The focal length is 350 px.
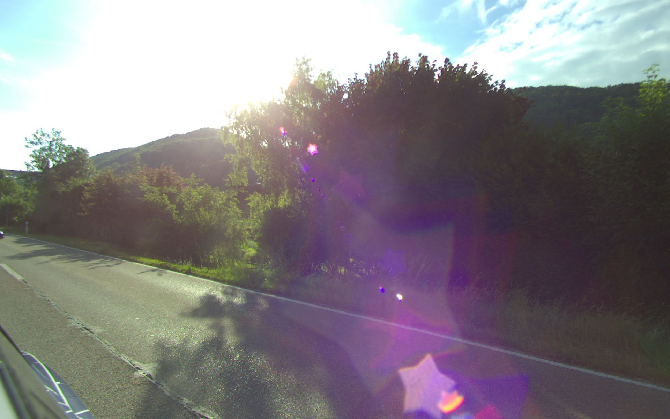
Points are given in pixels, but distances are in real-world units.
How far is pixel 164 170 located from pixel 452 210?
19564mm

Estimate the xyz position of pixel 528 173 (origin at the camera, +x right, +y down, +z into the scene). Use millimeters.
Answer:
(4611, -778, 8077)

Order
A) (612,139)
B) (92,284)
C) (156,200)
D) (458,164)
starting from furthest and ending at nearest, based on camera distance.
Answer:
(156,200)
(458,164)
(92,284)
(612,139)

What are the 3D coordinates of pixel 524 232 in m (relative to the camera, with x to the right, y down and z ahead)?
(4.44, 0.54, 7.93)

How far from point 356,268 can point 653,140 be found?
871 centimetres

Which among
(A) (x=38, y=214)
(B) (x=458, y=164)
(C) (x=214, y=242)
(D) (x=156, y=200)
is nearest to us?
(B) (x=458, y=164)

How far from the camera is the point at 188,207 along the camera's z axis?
17.4 m

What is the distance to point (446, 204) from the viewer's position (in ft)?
27.6

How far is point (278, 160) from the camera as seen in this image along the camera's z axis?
13864 millimetres

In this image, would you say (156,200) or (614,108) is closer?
(614,108)

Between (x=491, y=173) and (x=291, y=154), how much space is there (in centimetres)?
965

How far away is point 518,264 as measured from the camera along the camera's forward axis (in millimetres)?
8286

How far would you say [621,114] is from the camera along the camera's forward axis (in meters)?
7.34

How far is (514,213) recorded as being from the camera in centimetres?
814

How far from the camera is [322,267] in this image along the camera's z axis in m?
12.5

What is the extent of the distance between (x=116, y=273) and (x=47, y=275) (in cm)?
164

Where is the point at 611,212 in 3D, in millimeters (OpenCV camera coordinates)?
(5362, 74, 6635)

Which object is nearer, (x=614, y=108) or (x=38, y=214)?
(x=614, y=108)

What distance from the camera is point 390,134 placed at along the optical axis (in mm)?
8893

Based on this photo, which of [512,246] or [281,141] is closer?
[512,246]

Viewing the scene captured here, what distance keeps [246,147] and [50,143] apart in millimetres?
44019

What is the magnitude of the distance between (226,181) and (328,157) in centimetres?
856

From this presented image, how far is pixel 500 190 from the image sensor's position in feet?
27.1
